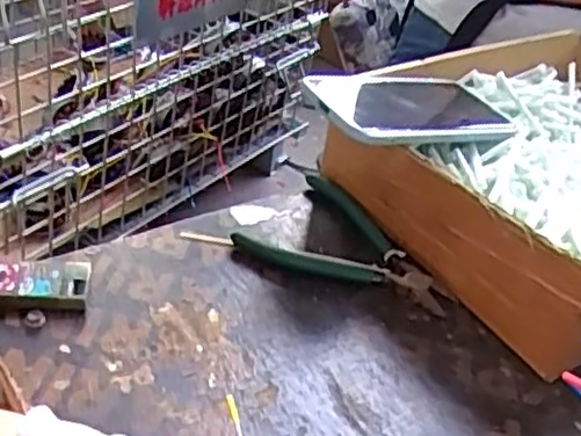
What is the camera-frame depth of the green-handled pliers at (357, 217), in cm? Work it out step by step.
Edge pixels: (231, 243), (443, 309)
Real span across the view ≈ 16.4 cm
Span in pixels = sqrt((443 - 231)^2 + (309 - 243)^2) = 222 px
Focal length ≈ 760 px
Distance = focal length * real span / span in pixels = 760 * 16.4 / 222 = 56.1 cm
